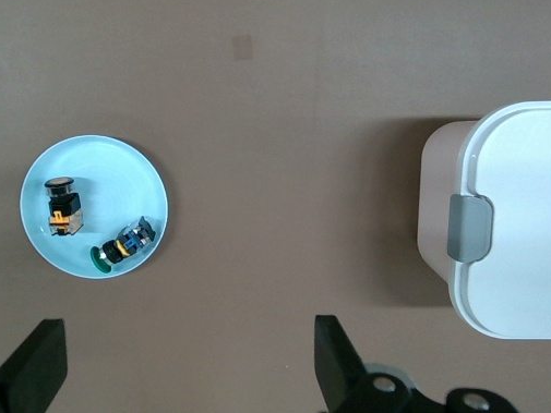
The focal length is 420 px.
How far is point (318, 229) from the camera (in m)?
0.556
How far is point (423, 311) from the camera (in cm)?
57.3
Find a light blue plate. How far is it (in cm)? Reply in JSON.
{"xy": [120, 186], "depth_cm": 54.4}
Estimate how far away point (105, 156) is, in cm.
53.8
